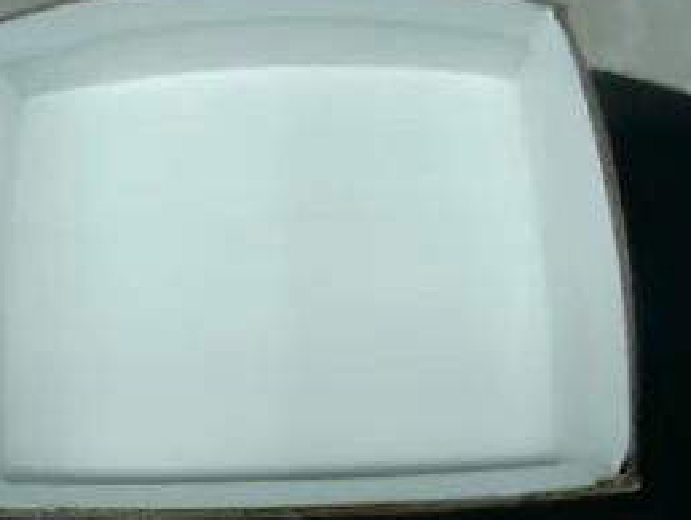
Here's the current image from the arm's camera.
depth from camera for pixel x=628, y=325
(in centimeters) -> 26.9cm
Give the depth of pixel x=453, y=518 relative to the camera. (in centimeters) -> 32.7cm
i need the depth for pixel x=223, y=202
(in centimeters) -> 36.5cm
